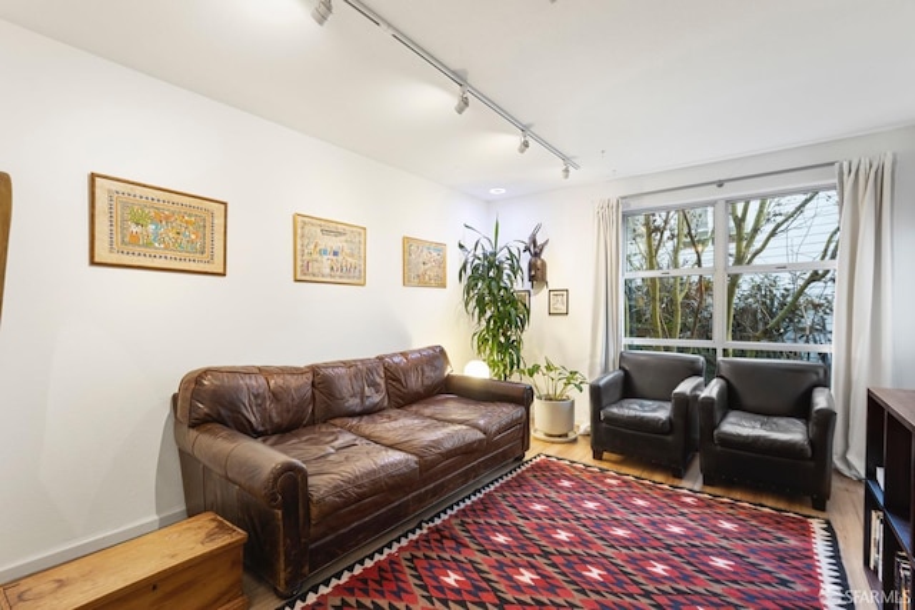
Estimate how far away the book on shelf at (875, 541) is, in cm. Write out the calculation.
Opposite edges: (879, 510), (877, 578)
Physical size ~ 31.5 cm
Size in pixels = sqrt((879 - 877)**2 + (578 - 510)**2) = 68 px
Focal length ~ 420 px
Distance = focal length * physical size / size in pixels = 420 * 31.5 / 68 = 194.6 cm
